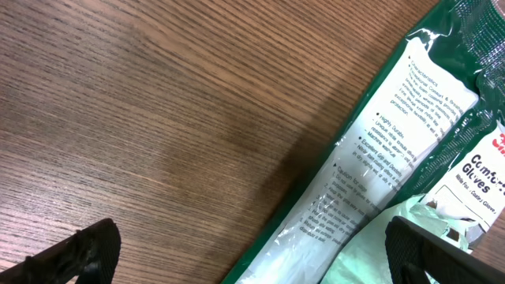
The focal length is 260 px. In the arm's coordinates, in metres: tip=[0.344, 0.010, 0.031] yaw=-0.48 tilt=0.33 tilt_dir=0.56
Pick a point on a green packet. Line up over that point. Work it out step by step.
Green packet: at (420, 99)
Going straight down, the gripper lands at: (238, 192)
Gap right in the image: about 0.102 m
Gap up in the image: about 0.051 m
Image right, in the arm's axes = (cos(yaw), sin(yaw)) = (cos(-0.48), sin(-0.48)) = (0.887, -0.462)
Image up, in the arm's axes = (-sin(yaw), cos(yaw)) = (0.462, 0.887)
Move = gap right * image right + gap up * image up = 0.102 * (0.887, -0.462) + 0.051 * (0.462, 0.887) = (0.114, -0.002) m
Goal = tip + move = (0.344, 0.010) + (0.114, -0.002) = (0.458, 0.008) m
Distance to move = sqrt(0.114^2 + (-0.002)^2) = 0.114 m
Lined up before the move (within 0.02 m)? 0.114 >= 0.02, so no
